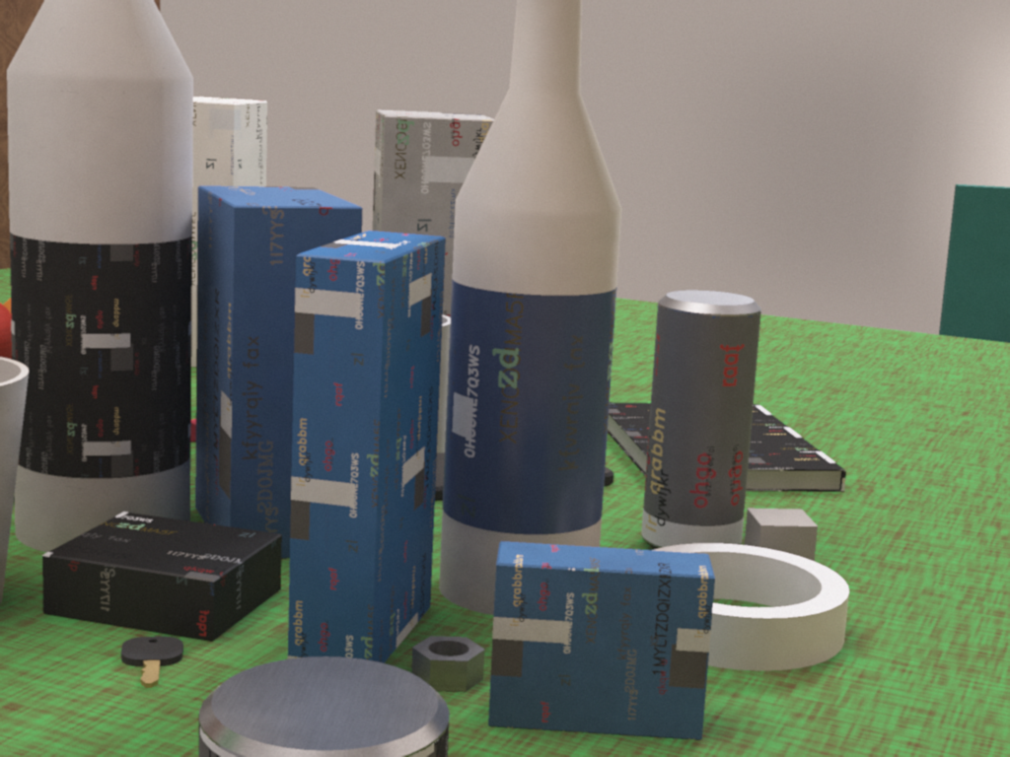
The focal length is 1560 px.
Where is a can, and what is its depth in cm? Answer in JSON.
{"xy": [700, 418], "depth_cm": 79.1}
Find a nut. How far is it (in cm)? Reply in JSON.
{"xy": [449, 663], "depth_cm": 62.8}
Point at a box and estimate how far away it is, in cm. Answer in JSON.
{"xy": [364, 443], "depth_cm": 61.8}
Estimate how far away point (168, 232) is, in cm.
75.6
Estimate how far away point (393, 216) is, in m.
1.01
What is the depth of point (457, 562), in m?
0.72
